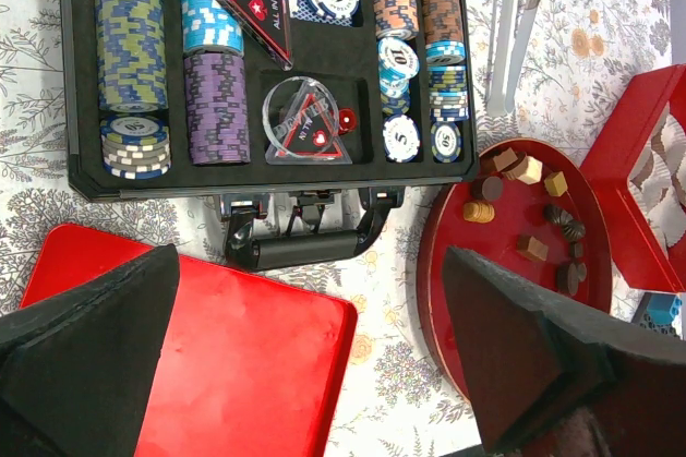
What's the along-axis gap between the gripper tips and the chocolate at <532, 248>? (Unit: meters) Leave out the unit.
0.208

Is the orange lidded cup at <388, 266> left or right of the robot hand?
No orange lidded cup visible.

